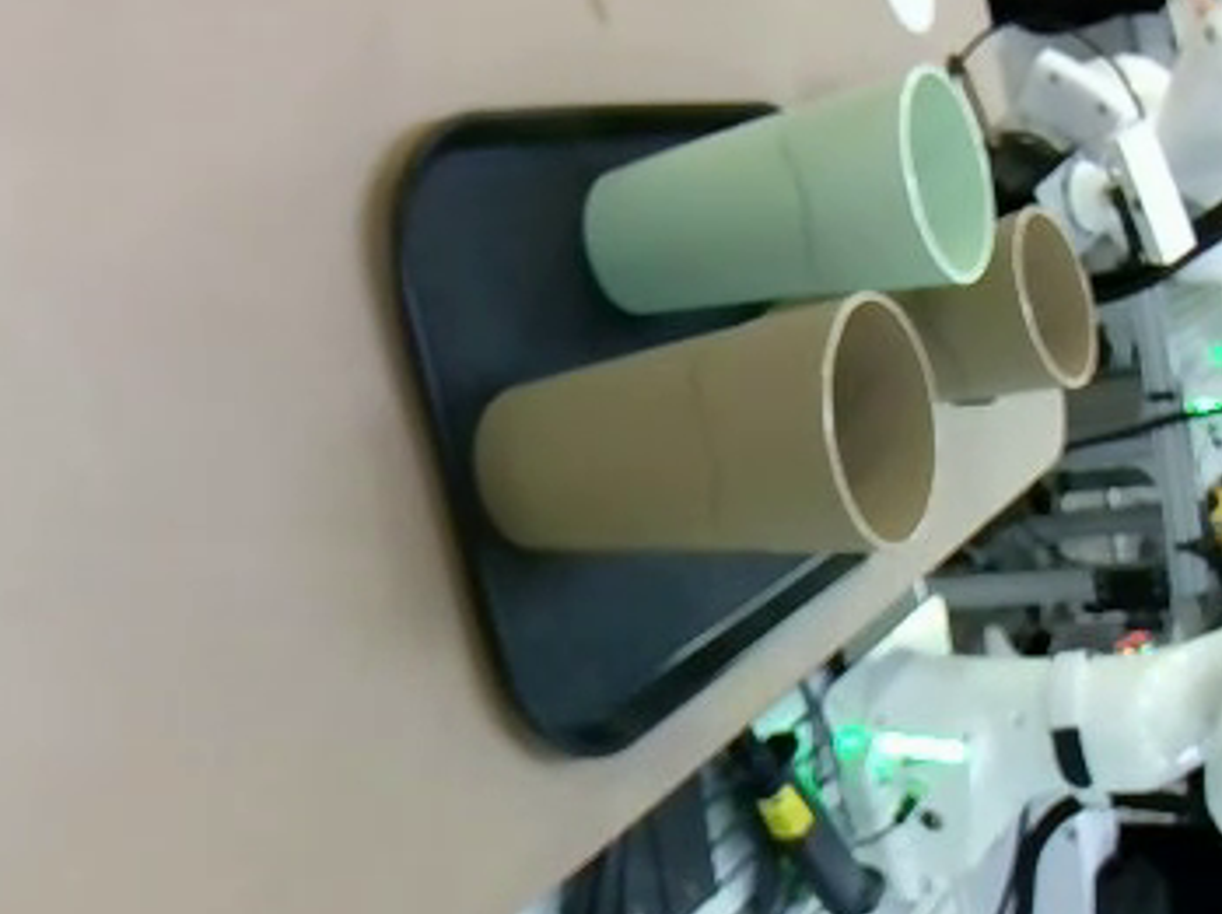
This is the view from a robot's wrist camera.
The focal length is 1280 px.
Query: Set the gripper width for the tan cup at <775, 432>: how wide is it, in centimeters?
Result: 6.9 centimetres
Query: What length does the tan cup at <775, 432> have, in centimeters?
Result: 16.9 centimetres
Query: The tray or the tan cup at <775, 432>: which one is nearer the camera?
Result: The tan cup
